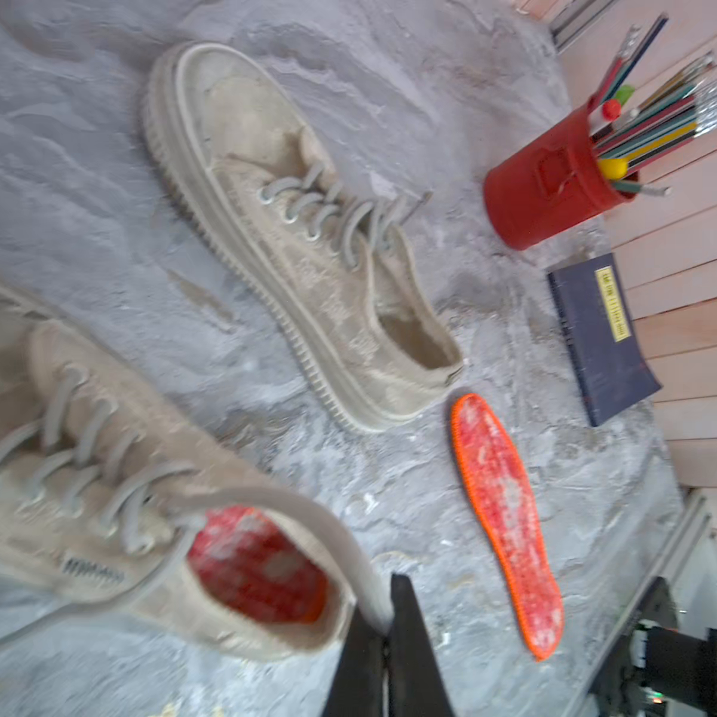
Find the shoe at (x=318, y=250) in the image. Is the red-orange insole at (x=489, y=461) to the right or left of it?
right
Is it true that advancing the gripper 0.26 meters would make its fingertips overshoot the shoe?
Yes.
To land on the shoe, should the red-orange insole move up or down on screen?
up
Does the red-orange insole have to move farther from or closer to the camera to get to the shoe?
closer
